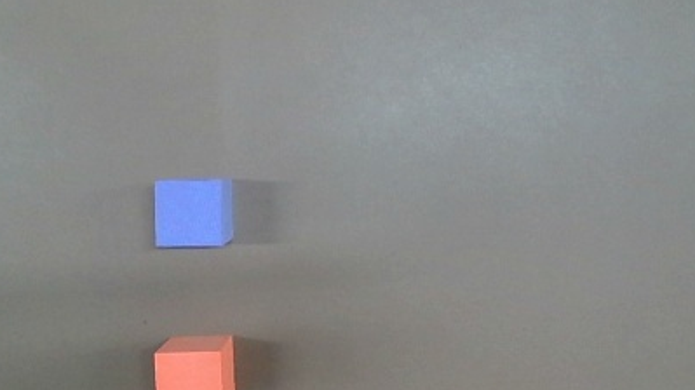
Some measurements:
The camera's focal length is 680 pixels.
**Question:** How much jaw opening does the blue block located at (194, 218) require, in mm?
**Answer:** Somewhere near 68 millimeters.

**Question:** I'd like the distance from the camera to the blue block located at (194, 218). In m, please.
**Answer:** That's 0.605 meters.

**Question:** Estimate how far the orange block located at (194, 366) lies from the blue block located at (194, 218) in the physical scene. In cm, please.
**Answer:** Looks like 13.7 centimeters.

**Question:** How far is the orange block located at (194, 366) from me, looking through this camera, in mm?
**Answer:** About 617 millimeters from the camera.

